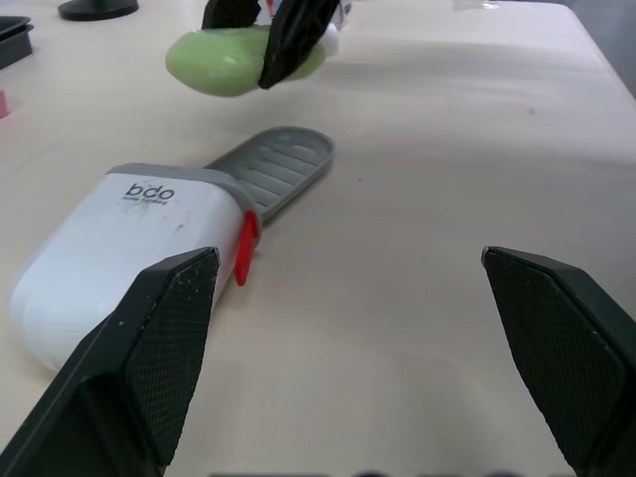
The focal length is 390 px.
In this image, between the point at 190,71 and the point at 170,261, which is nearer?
the point at 170,261

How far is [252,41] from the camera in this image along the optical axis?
0.560 ft

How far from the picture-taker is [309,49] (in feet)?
0.589

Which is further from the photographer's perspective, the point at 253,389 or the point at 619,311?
the point at 253,389

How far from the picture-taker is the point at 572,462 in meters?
0.067

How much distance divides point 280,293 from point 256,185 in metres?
0.070

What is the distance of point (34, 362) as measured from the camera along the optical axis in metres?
0.137

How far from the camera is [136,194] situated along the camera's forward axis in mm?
143

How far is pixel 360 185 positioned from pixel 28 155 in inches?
8.39

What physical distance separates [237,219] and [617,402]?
0.119 meters

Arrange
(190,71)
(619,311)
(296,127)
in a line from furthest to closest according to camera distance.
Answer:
(296,127), (190,71), (619,311)

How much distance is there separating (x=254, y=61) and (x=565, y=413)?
164mm

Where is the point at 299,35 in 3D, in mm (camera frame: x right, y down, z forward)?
(-8, -88, 170)

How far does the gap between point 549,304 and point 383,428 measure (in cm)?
5.7

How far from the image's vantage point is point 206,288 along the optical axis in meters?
0.093

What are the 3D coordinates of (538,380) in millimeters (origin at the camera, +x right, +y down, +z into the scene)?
(44, 29, 77)

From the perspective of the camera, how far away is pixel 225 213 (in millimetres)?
140

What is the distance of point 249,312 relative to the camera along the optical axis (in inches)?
5.64

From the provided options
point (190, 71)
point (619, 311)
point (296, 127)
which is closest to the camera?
point (619, 311)

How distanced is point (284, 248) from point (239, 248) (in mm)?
34

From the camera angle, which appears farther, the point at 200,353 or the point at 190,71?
the point at 190,71

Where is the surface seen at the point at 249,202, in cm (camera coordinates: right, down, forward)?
(-2.6, -1.3, 14.8)

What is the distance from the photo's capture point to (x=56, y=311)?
0.112 metres
